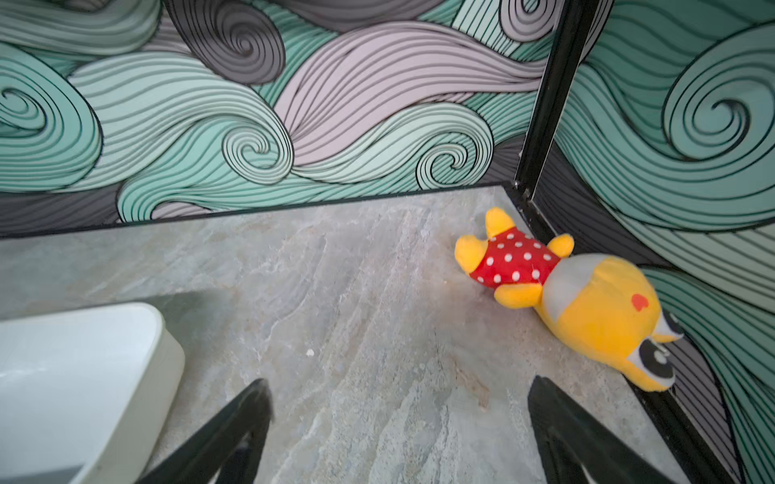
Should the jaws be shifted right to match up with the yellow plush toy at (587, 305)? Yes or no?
Yes
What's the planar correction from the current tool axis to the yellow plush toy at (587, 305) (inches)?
Right 7in, down 3in
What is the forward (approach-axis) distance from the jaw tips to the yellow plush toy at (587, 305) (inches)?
Roughly 5in
